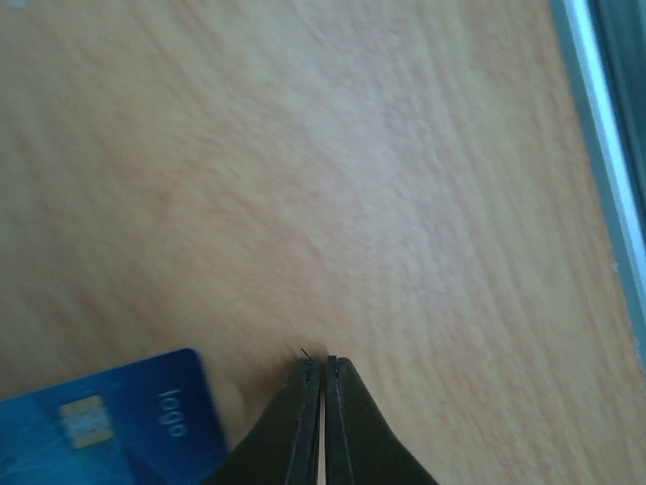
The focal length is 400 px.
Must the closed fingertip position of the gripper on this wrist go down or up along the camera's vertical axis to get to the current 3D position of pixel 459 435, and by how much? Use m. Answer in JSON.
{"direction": "down", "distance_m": 0.022}

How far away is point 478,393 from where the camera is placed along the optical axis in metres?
0.111

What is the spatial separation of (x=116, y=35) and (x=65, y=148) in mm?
25

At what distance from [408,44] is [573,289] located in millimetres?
85

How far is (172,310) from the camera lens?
8.7 cm

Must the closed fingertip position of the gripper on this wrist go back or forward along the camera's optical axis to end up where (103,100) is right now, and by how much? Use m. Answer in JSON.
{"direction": "back", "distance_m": 0.017}

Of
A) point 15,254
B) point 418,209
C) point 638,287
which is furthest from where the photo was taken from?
point 638,287

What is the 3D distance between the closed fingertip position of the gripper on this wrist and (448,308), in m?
0.038

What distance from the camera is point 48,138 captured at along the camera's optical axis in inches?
3.03

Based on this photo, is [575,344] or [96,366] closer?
[96,366]

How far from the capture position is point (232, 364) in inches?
3.62

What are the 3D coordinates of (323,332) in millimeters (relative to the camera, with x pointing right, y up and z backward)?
(1, -23, -97)

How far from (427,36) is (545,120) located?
0.041 meters

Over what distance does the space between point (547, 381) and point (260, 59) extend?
120mm

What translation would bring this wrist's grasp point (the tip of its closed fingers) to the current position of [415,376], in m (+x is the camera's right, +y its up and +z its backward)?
(0.025, -0.003, -0.010)

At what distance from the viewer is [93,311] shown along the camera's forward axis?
8.3cm

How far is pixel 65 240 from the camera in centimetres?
8.0

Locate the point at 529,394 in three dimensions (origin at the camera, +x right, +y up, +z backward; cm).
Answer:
(6.2, -4.6, -11.6)

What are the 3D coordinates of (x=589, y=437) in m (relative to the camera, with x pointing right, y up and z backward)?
(0.086, -0.063, -0.125)

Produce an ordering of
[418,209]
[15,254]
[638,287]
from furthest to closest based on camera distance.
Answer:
[638,287]
[418,209]
[15,254]

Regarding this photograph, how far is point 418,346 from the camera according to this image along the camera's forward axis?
0.104 meters

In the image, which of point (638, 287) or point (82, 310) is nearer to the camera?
point (82, 310)

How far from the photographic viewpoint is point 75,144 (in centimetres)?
7.8

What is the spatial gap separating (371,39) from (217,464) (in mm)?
106

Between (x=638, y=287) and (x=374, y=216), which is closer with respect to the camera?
(x=374, y=216)

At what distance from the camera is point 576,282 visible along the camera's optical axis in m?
0.116
